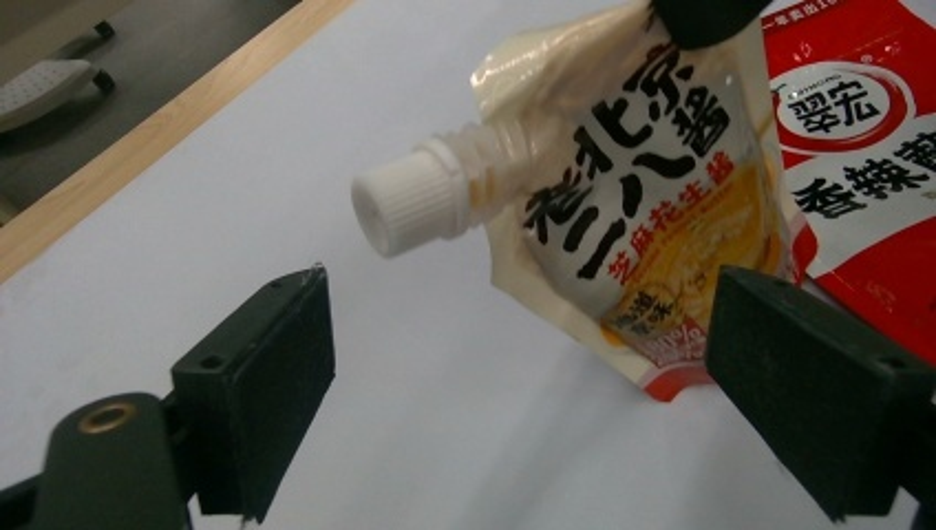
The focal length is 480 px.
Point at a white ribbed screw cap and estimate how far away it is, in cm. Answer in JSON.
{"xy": [407, 193], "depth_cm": 8.7}
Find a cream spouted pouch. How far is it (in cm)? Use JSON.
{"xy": [612, 175], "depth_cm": 12.4}
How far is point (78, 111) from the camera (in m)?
1.456
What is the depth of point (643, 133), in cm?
12.2
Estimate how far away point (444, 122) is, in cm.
30.2
